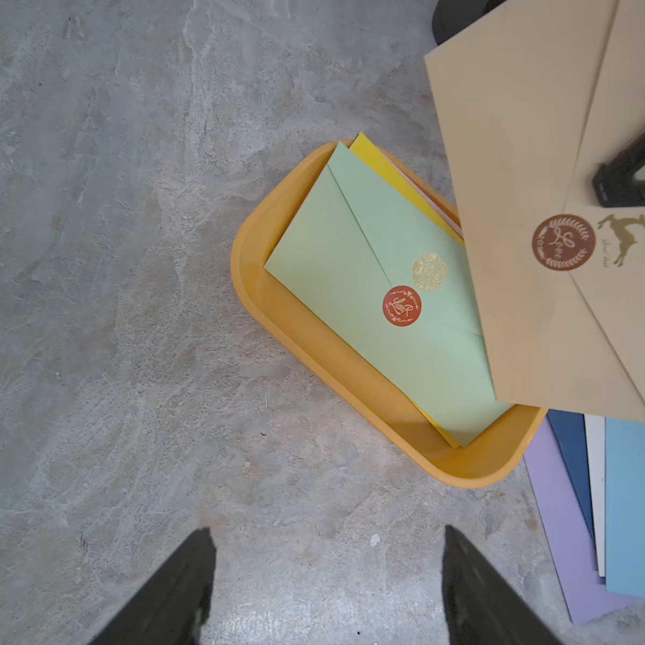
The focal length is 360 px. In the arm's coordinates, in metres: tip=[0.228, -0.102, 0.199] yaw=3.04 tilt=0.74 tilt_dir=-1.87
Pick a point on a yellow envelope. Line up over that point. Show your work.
Yellow envelope: at (379, 162)
Spot straight below the gripper: (288, 471)
Gap right in the picture ≈ 0.057 m
Gap up in the picture ≈ 0.206 m
Picture right, in the arm's axes = (cos(yaw), sin(yaw)) = (cos(3.04), sin(3.04)) = (-0.995, 0.101)
Picture up, in the arm's axes = (-sin(yaw), cos(yaw)) = (-0.101, -0.995)
Move = gap right * picture right + gap up * picture up = 0.057 * (-0.995, 0.101) + 0.206 * (-0.101, -0.995) = (-0.078, -0.199) m
New position = tip + move = (0.228, -0.102) + (-0.078, -0.199) = (0.150, -0.301) m
Length of the move = sqrt((-0.078)^2 + (-0.199)^2) = 0.214 m
Already lined up (within 0.02 m)? 0.214 >= 0.02, so no
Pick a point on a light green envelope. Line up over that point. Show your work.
Light green envelope: at (385, 334)
Spot straight below the gripper: (288, 471)
Gap right in the picture ≈ 0.073 m
Gap up in the picture ≈ 0.098 m
Picture right, in the arm's axes = (cos(yaw), sin(yaw)) = (cos(3.04), sin(3.04)) = (-0.995, 0.101)
Picture up, in the arm's axes = (-sin(yaw), cos(yaw)) = (-0.101, -0.995)
Move = gap right * picture right + gap up * picture up = 0.073 * (-0.995, 0.101) + 0.098 * (-0.101, -0.995) = (-0.083, -0.090) m
New position = tip + move = (0.228, -0.102) + (-0.083, -0.090) = (0.145, -0.192) m
Length of the move = sqrt((-0.083)^2 + (-0.090)^2) = 0.122 m
Already lined up (within 0.02 m)? 0.122 >= 0.02, so no
